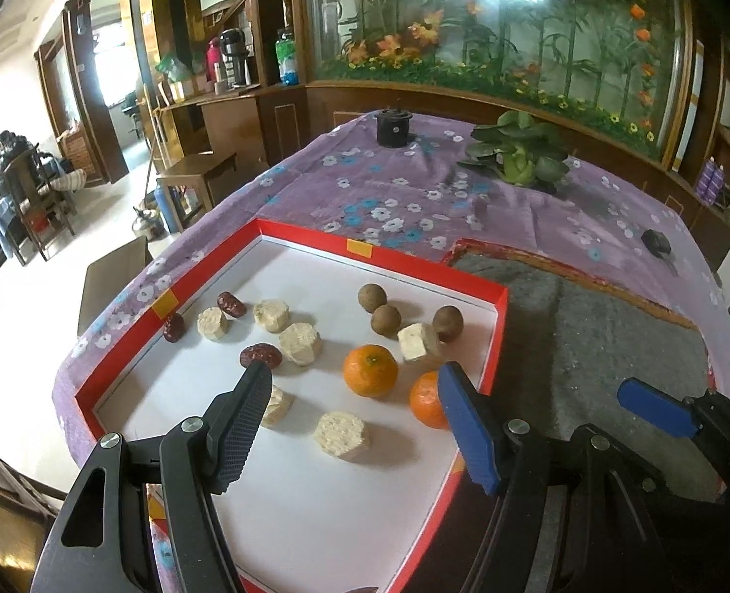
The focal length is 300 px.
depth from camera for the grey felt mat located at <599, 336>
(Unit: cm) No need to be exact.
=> 22 centimetres
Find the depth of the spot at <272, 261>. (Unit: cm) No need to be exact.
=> 29 centimetres
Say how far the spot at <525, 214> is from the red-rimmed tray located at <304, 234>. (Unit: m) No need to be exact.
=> 0.28 metres
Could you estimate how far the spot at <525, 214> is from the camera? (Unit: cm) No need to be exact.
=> 35 centimetres
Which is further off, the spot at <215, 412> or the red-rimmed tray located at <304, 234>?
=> The red-rimmed tray located at <304, 234>
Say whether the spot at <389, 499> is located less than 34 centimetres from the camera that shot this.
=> Yes
